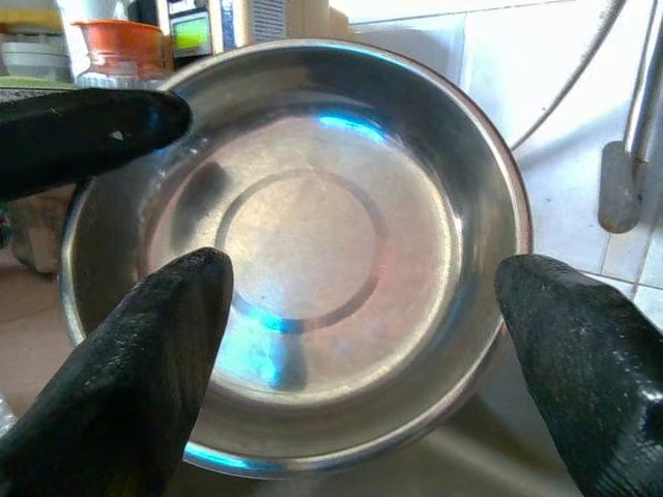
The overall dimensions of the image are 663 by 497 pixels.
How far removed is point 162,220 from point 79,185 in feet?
0.116

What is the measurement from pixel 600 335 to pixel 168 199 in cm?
16.4

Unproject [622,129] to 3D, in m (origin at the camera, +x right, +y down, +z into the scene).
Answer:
(0.245, -0.094, 0.352)

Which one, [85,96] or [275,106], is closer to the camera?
[85,96]

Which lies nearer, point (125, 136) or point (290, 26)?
point (125, 136)

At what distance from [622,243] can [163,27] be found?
0.487 meters

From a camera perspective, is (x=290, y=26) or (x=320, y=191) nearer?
(x=320, y=191)

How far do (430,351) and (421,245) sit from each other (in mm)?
44

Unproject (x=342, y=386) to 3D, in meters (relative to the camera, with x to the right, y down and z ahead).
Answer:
(0.004, 0.054, 0.155)

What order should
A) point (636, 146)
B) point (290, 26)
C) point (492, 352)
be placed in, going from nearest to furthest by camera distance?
point (492, 352)
point (636, 146)
point (290, 26)

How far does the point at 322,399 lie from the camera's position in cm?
15.2

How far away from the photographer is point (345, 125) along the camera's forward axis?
187 millimetres

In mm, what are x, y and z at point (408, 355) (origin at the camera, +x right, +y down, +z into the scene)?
(29, 44, 159)

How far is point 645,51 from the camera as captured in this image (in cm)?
31.4

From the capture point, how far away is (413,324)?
16.5 cm

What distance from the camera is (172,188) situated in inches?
7.10

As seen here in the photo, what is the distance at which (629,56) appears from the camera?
0.337 meters

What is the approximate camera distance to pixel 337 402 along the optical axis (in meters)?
0.151

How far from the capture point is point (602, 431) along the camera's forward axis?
2.55 inches

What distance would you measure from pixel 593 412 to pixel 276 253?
130 millimetres

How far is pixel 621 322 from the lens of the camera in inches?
2.60

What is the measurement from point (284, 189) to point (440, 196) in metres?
0.068

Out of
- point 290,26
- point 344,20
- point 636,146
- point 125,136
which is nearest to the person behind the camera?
point 125,136
